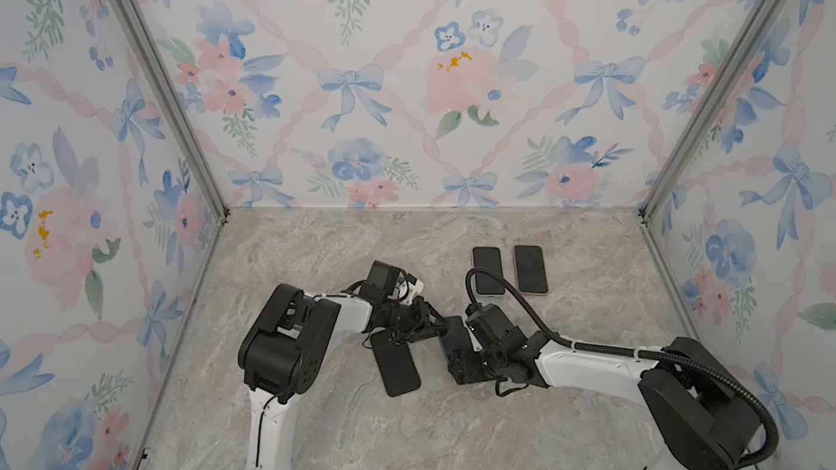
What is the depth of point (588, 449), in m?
0.847
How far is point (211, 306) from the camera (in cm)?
104.3
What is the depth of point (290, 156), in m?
1.133
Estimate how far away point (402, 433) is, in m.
0.862
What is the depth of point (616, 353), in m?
0.566
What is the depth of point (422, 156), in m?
1.136
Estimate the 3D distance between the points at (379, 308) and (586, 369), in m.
0.349
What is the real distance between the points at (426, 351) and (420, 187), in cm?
46.6
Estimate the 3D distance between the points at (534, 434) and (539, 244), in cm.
49.4
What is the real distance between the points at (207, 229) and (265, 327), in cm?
74.9
